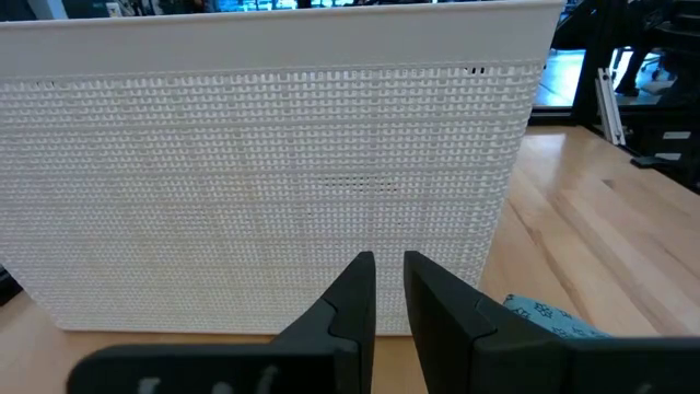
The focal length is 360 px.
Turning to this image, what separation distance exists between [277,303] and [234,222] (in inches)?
2.74

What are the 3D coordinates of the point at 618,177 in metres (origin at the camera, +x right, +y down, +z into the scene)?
(0.382, -0.033, 0.503)

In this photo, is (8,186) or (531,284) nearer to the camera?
(8,186)

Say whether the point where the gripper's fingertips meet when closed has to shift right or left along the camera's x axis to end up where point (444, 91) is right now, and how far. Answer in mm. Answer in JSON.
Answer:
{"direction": "right", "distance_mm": 32}

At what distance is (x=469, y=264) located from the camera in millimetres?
212

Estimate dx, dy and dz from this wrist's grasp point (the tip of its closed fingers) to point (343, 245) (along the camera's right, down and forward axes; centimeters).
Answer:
(-1.5, 0.7, 10.0)

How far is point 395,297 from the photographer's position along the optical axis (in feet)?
0.755

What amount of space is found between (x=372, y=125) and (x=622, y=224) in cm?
37.5

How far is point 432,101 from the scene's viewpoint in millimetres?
163

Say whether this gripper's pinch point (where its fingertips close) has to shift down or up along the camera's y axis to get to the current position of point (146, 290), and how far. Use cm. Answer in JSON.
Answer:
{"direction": "down", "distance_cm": 4.3}

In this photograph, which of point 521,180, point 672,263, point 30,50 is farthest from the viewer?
point 521,180

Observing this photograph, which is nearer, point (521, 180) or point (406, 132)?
point (406, 132)

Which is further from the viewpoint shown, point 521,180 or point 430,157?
point 521,180

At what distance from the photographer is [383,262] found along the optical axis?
0.706 ft

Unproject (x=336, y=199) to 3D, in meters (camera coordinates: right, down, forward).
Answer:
(-0.009, -0.001, 0.193)

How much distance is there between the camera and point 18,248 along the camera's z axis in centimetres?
22.7

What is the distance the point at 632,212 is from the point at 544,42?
37.5cm

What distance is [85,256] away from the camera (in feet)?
0.745

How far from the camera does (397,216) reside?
19.7cm

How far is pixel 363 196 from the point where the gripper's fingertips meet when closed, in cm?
8.4

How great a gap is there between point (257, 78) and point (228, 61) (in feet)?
0.047

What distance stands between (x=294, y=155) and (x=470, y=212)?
0.326 ft

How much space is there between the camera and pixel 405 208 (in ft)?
0.637

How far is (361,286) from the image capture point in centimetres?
8.0

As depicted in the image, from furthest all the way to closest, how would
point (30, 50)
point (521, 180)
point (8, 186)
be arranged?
1. point (521, 180)
2. point (8, 186)
3. point (30, 50)

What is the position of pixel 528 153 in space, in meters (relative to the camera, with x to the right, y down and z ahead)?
(0.302, -0.081, 0.604)

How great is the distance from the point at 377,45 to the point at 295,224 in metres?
0.105
